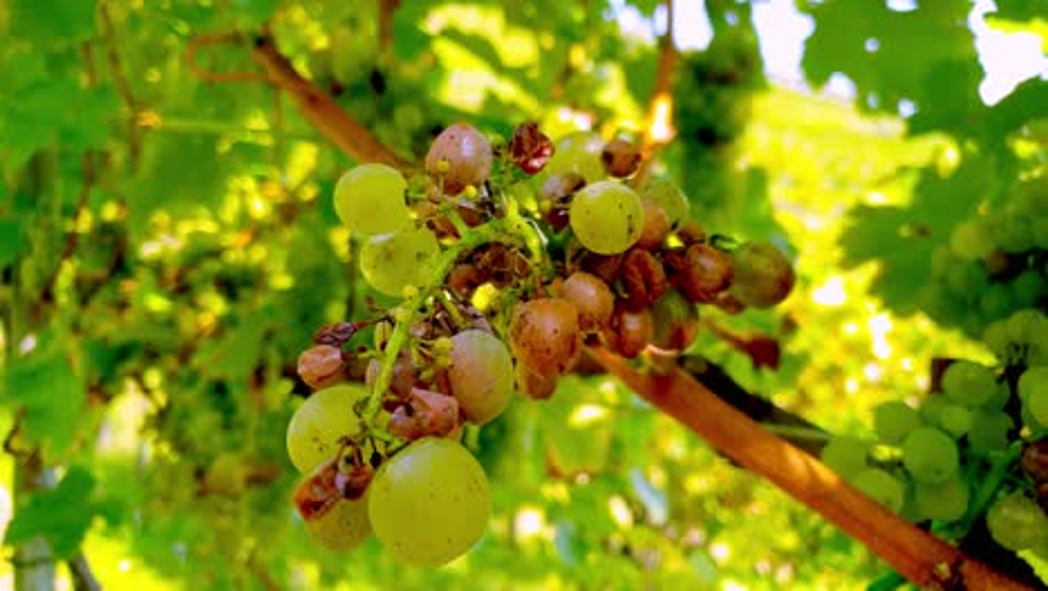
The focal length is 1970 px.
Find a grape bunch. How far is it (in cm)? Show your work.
Location: (493, 321)
Edges: (296, 491), (668, 182)
Apparent size = sqrt((668 - 296)^2 + (491 - 182)^2) = 484 px
True size ≈ 6.9 cm
Depth = focal length * true size / apparent size = 1970 * 6.9 / 484 = 28.1 cm
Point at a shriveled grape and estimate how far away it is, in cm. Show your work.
Location: (480, 374)
Edges: (473, 330), (487, 421)
Apparent size = sqrt((487 - 473)^2 + (421 - 330)^2) = 92 px
True size ≈ 1.2 cm
Depth = focal length * true size / apparent size = 1970 * 1.2 / 92 = 25.7 cm
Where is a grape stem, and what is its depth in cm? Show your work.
Location: (417, 305)
Edges: (361, 419), (496, 220)
Apparent size = sqrt((496 - 361)^2 + (419 - 220)^2) = 240 px
True size ≈ 3.4 cm
Depth = focal length * true size / apparent size = 1970 * 3.4 / 240 = 27.9 cm
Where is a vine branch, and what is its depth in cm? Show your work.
Location: (323, 110)
Edges: (256, 48), (408, 171)
Apparent size = sqrt((408 - 256)^2 + (171 - 48)^2) = 196 px
True size ≈ 4.1 cm
Depth = focal length * true size / apparent size = 1970 * 4.1 / 196 = 41.2 cm
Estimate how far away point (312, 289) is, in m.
0.48
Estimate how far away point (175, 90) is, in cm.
52.7
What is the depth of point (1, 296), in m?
0.55
